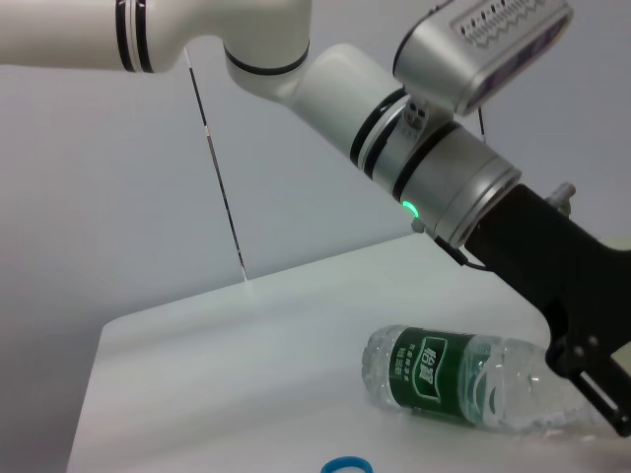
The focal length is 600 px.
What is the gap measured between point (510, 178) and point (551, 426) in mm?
174

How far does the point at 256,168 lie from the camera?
85.1cm

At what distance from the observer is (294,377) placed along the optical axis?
0.54 meters

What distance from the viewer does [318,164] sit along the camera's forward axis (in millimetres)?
872

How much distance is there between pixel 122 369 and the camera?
64.5cm

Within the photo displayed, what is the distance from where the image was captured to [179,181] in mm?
830

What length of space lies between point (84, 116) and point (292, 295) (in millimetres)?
357

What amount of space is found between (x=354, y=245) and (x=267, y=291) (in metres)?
0.18

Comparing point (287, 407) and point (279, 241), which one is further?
point (279, 241)

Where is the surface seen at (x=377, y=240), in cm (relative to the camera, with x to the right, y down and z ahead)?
(8.5, 0.5, 91.8)

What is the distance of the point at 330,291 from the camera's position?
29.28 inches

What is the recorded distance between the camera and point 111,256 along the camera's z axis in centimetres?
82.8

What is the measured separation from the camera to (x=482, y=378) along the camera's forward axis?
1.281 ft

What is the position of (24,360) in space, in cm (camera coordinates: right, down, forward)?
(-41.0, 16.9, 83.0)

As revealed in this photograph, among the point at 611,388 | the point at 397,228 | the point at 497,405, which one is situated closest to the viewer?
the point at 611,388

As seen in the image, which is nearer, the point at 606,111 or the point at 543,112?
the point at 606,111

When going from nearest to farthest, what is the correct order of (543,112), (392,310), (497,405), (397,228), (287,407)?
(497,405) → (287,407) → (392,310) → (543,112) → (397,228)

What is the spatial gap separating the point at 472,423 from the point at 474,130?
1.992 feet

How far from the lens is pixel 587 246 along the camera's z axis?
0.32 metres

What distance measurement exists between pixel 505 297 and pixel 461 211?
1.060ft

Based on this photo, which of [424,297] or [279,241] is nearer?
[424,297]

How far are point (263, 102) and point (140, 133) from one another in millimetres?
171

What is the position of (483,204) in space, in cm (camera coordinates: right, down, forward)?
(8.8, -1.8, 32.7)
